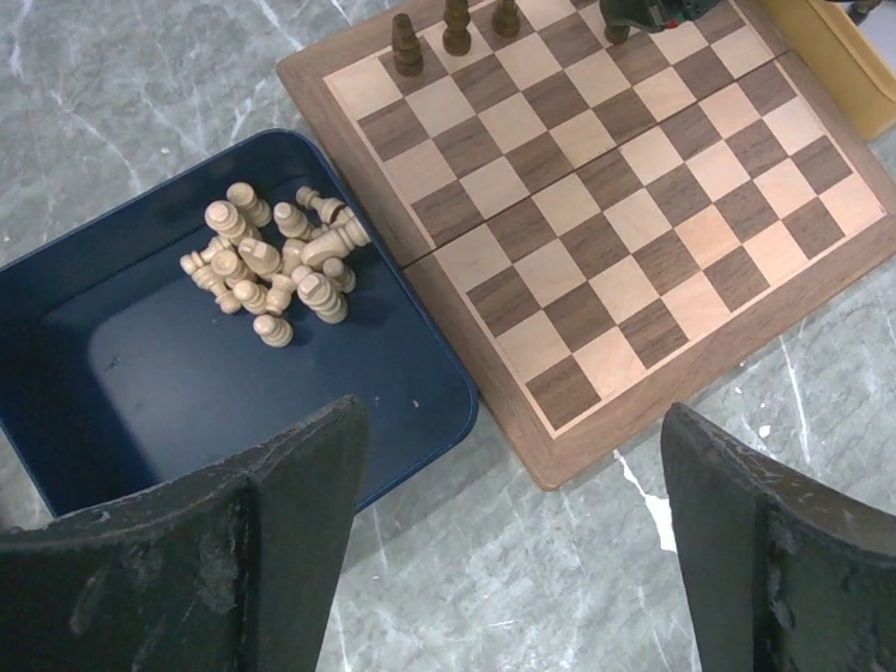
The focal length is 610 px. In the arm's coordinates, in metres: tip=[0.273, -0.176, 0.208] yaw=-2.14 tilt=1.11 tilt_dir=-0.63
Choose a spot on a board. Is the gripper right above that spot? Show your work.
Board: at (629, 196)
Going straight down, the gripper lands at: (484, 446)
Offset right in the picture ≈ 0.079 m
Offset up in the picture ≈ 0.144 m
Picture right, in the arm's axes = (cos(yaw), sin(yaw)) = (cos(-2.14), sin(-2.14)) = (-0.539, -0.842)
Picture up, in the arm's axes = (-sin(yaw), cos(yaw)) = (0.842, -0.539)
Move = offset right × picture right + offset up × picture up = 0.079 × (-0.539, -0.842) + 0.144 × (0.842, -0.539) = (0.079, -0.144) m
Target = tip + move = (0.273, -0.176) + (0.079, -0.144) = (0.352, -0.320) m
Length of the move = √(0.079² + (-0.144)²) = 0.164 m
Lined up (within 0.02 m)? 0.164 ≥ 0.02, so no
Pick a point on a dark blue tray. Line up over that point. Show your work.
Dark blue tray: at (134, 383)
Going straight down, the gripper lands at: (484, 446)
Offset right in the picture ≈ -0.191 m
Offset up in the picture ≈ 0.030 m
Picture right, in the arm's axes = (cos(yaw), sin(yaw)) = (cos(-2.14), sin(-2.14)) = (-0.539, -0.842)
Picture up, in the arm's axes = (-sin(yaw), cos(yaw)) = (0.842, -0.539)
Move = offset right × picture right + offset up × picture up = -0.191 × (-0.539, -0.842) + 0.030 × (0.842, -0.539) = (0.128, 0.145) m
Target = tip + move = (0.273, -0.176) + (0.128, 0.145) = (0.401, -0.031) m
Length of the move = √(0.128² + 0.145²) = 0.193 m
Already lined up (within 0.02 m)? 0.193 ≥ 0.02, so no
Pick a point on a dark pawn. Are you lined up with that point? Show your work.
Dark pawn: at (405, 41)
Going straight down, the gripper lands at: (484, 446)
Offset right in the picture ≈ -0.052 m
Offset up in the picture ≈ 0.213 m
Picture right, in the arm's axes = (cos(yaw), sin(yaw)) = (cos(-2.14), sin(-2.14)) = (-0.539, -0.842)
Picture up, in the arm's axes = (-sin(yaw), cos(yaw)) = (0.842, -0.539)
Move = offset right × picture right + offset up × picture up = -0.052 × (-0.539, -0.842) + 0.213 × (0.842, -0.539) = (0.207, -0.071) m
Target = tip + move = (0.273, -0.176) + (0.207, -0.071) = (0.480, -0.247) m
Length of the move = √(0.207² + (-0.071)²) = 0.219 m
Lined up (within 0.02 m)? 0.219 ≥ 0.02, so no
